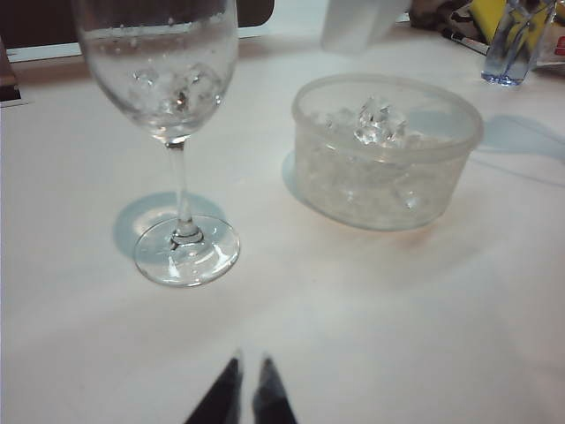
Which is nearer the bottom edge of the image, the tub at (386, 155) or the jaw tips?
The jaw tips

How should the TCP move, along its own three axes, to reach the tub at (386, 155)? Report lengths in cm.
7.5 cm right, 2.1 cm down and 20.1 cm forward

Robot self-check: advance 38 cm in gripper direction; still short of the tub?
No

